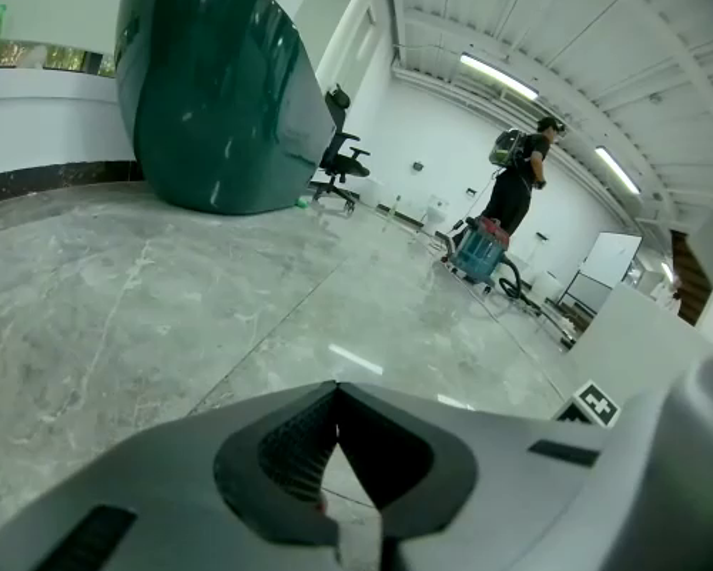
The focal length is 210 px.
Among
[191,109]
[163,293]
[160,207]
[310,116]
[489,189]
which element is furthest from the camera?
[489,189]

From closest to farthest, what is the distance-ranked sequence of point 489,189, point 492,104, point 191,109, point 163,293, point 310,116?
point 163,293 → point 191,109 → point 310,116 → point 492,104 → point 489,189

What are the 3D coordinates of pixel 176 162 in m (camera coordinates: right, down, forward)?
(-0.536, -0.373, 0.461)

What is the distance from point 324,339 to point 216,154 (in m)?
0.617

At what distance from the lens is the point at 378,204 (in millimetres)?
4180

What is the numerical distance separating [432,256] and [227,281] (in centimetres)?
164.5

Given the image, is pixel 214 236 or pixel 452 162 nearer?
pixel 214 236

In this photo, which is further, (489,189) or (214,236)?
(489,189)

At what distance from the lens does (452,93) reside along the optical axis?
114.80 inches

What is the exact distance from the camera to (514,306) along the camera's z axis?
1.574 m

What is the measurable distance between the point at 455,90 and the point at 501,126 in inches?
44.24

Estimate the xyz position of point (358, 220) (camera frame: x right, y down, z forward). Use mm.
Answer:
(23, -566, 1831)

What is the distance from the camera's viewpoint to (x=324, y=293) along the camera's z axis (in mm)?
537

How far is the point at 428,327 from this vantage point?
618 millimetres

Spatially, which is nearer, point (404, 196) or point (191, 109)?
point (191, 109)

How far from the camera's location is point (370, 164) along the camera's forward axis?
3.947m

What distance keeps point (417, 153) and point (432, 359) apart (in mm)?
4335

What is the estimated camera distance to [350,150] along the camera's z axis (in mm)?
3094

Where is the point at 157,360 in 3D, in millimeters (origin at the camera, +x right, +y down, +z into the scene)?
(-255, 101, 205)

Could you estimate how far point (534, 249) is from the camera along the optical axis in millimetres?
3875

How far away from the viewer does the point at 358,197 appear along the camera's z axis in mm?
4141

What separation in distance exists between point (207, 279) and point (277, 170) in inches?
22.74

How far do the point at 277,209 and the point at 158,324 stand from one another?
90.9cm
